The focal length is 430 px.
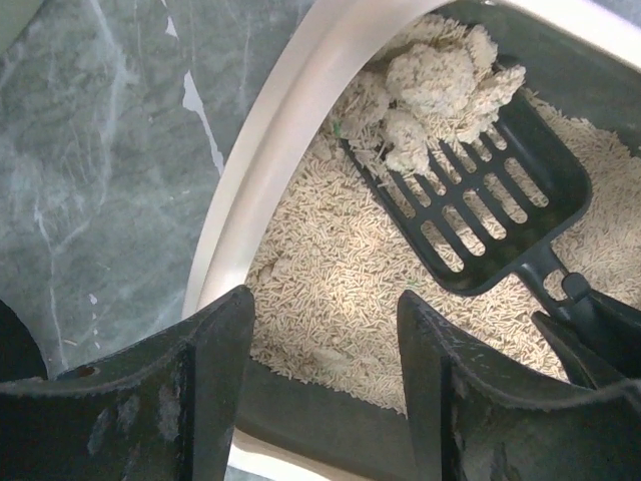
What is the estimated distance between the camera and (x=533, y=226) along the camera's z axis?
0.23 m

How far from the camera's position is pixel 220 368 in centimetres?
10.9

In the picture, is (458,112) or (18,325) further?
(18,325)

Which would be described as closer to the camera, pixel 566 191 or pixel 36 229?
pixel 566 191

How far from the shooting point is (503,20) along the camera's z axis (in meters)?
0.19

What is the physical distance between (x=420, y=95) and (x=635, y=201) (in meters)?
0.18

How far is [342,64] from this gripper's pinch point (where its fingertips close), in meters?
0.08

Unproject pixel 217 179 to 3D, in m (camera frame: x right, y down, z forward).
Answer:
(-0.061, -0.036, 0.262)

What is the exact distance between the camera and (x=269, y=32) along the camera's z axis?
246 millimetres

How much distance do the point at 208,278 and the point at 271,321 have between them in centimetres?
8.6

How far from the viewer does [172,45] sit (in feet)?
0.80

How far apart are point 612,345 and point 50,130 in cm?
32.3

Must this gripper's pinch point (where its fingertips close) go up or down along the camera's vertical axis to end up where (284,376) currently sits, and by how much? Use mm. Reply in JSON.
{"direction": "down", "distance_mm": 69}

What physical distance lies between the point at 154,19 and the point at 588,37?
0.21 meters

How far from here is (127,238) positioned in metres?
0.27

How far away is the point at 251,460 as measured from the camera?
18.9cm

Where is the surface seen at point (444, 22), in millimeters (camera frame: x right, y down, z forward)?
(60, -105, 206)

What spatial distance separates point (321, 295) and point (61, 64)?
0.20 meters

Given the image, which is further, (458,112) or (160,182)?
(160,182)

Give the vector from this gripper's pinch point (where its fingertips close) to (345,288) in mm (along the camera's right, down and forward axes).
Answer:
(14, 12, 123)

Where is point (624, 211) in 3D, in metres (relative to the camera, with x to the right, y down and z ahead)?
(0.204, -0.019, 0.278)

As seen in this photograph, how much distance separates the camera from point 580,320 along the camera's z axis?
0.22m

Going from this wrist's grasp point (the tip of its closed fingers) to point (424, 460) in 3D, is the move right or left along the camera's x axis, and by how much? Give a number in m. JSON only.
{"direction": "right", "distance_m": 0.023}

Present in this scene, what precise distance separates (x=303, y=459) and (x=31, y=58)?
9.89 inches

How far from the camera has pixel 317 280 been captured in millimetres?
269
